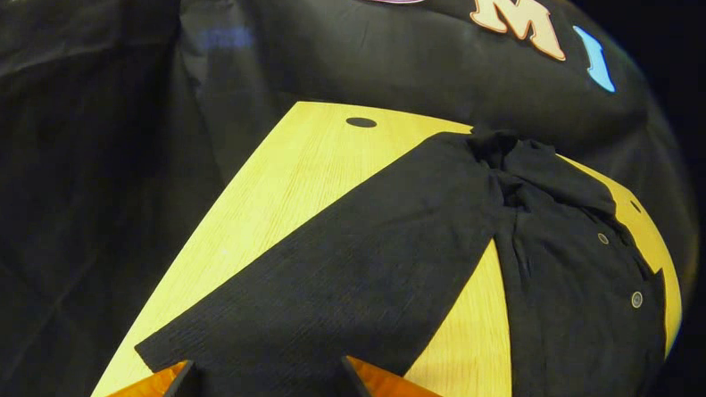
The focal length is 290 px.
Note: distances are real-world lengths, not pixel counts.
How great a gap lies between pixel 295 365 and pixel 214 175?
738 millimetres

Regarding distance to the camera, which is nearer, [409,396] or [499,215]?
[409,396]

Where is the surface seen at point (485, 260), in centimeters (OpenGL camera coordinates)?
(11.8, -5.2, -22.2)

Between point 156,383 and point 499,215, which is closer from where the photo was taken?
point 156,383

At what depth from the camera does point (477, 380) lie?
5.07 inches

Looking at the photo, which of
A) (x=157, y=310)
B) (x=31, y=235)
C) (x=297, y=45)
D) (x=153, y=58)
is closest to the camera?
(x=157, y=310)

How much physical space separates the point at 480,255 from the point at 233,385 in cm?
21.4

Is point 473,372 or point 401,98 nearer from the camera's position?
point 473,372

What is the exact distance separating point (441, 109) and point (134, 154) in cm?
69.3

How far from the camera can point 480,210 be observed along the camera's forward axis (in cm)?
27.5

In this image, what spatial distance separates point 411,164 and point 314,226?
17.9 centimetres

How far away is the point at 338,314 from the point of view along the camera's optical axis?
0.15 m

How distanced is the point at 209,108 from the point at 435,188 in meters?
0.65

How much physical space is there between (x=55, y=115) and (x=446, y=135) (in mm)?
566

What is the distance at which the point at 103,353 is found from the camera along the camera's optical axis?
0.841ft

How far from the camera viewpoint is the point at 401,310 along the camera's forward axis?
16.4 centimetres

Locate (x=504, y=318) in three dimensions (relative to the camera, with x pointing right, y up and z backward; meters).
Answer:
(0.121, -0.090, -0.172)

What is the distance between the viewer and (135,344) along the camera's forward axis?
10.3cm

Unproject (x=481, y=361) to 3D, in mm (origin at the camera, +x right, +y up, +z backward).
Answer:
(93, -108, -141)

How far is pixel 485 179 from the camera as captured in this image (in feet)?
1.08

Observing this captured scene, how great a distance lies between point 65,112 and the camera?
220 mm

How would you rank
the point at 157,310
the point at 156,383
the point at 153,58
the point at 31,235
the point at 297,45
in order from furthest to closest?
the point at 297,45 → the point at 153,58 → the point at 31,235 → the point at 157,310 → the point at 156,383

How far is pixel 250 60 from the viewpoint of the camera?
2.045ft
